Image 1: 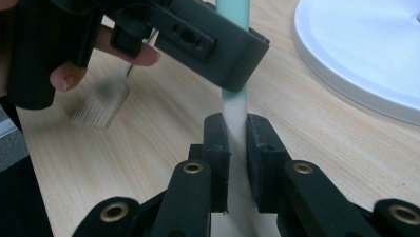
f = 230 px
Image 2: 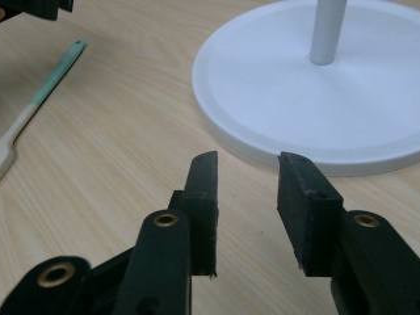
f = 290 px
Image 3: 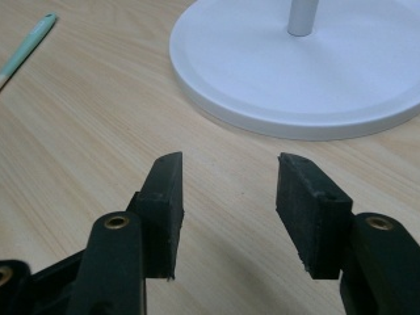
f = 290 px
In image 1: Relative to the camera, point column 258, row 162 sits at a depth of 7cm.
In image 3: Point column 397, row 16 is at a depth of 23cm.
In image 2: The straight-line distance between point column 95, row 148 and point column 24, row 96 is 12cm.
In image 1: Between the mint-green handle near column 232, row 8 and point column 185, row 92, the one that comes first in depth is the mint-green handle near column 232, row 8.
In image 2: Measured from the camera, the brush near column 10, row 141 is 23cm away.
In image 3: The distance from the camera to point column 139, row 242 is 6cm.
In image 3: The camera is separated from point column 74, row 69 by 24cm.
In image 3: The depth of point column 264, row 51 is 21cm.
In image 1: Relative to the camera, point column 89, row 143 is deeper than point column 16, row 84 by 3cm.
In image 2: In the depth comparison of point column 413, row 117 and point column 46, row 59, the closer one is point column 413, row 117.
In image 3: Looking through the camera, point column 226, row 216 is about 15cm away.
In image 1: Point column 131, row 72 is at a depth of 21cm.
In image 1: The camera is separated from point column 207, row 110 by 17cm.
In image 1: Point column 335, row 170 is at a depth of 13cm.
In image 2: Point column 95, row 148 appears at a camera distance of 22cm.
